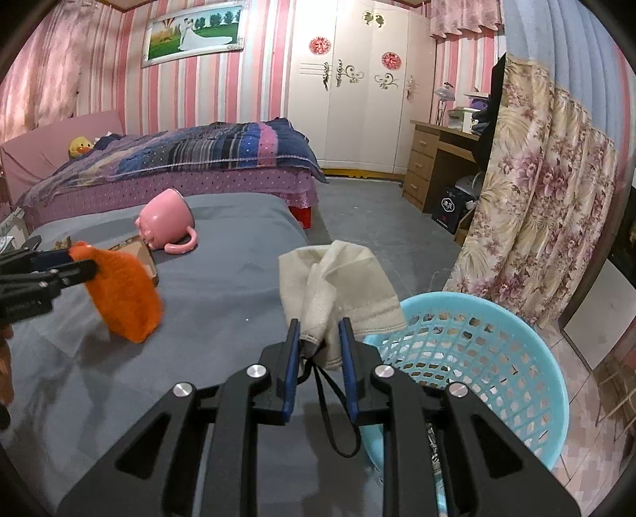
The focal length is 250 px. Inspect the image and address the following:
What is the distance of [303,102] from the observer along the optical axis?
77.93 inches

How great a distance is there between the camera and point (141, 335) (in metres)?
0.180

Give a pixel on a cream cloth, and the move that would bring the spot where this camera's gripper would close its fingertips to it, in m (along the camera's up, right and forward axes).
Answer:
[338, 278], offset (0.027, 0.010, 0.007)

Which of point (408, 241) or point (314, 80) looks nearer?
point (408, 241)

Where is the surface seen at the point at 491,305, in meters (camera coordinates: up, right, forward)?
(-0.055, 0.216, 0.246)

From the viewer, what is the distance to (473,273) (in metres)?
0.613

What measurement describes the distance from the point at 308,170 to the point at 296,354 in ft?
3.369

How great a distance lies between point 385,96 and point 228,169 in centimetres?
199.2

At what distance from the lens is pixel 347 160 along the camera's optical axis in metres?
2.402

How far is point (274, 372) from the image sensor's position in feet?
0.264

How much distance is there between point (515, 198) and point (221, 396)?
677 mm

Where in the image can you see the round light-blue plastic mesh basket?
(477, 358)

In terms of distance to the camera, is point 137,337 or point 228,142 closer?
point 137,337

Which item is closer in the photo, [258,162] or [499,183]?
[499,183]

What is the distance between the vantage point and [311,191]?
1060 mm

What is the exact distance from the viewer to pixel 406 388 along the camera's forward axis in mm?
67

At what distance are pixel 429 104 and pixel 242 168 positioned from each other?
2358 mm

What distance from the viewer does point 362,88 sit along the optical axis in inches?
77.55

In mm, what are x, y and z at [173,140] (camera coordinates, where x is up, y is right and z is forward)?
(710, -854, 1127)
